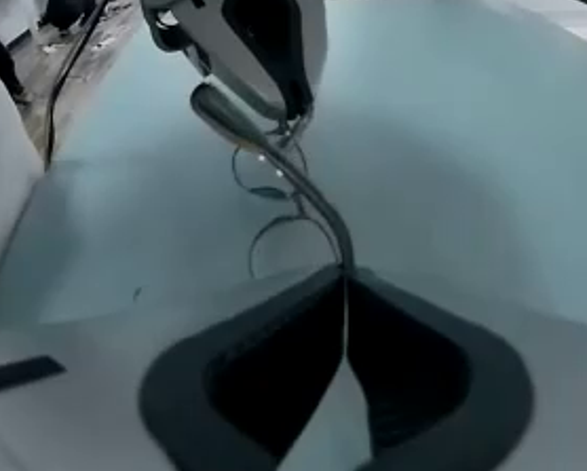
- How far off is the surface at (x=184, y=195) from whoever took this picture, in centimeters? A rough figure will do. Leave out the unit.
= 27
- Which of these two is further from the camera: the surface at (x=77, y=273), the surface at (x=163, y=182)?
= surface at (x=163, y=182)
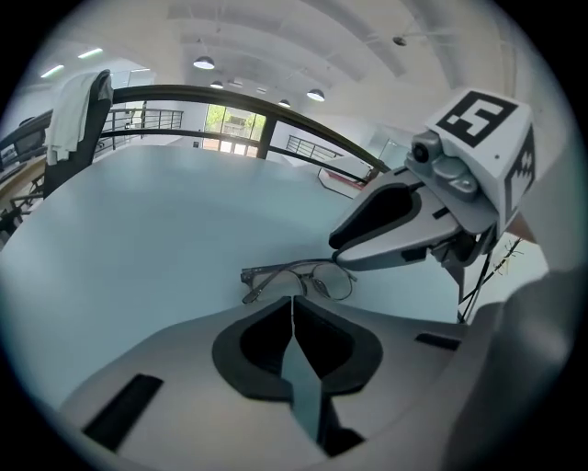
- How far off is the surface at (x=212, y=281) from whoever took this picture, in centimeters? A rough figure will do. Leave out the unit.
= 12
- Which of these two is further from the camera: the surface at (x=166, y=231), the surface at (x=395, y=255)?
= surface at (x=166, y=231)
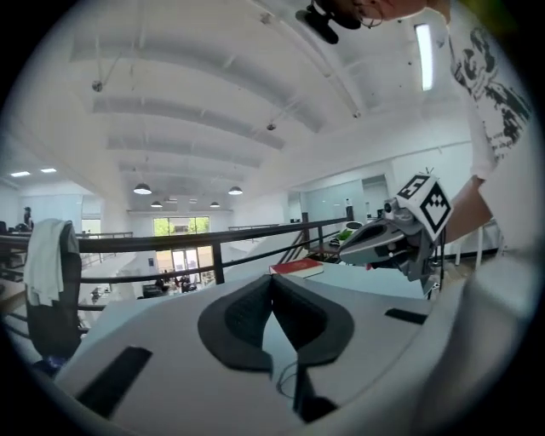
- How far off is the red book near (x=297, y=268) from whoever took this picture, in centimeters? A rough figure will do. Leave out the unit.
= 67
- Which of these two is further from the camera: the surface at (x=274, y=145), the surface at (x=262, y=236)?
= surface at (x=274, y=145)
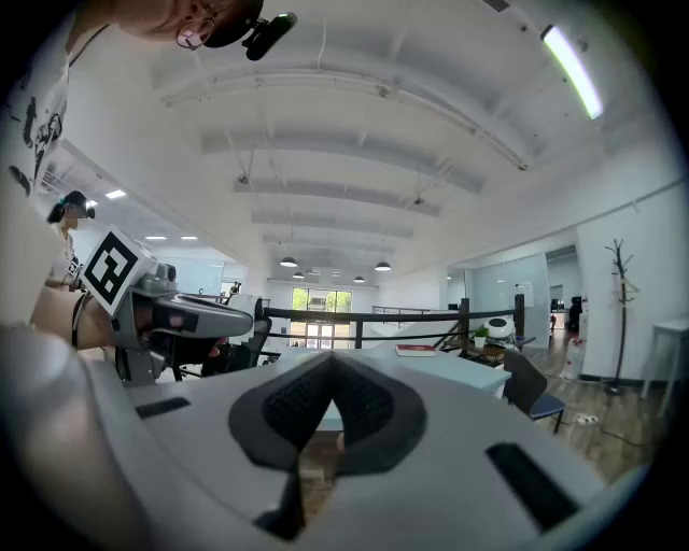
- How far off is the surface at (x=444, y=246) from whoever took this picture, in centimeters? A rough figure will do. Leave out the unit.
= 425
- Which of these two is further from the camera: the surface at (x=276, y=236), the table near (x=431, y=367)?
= surface at (x=276, y=236)
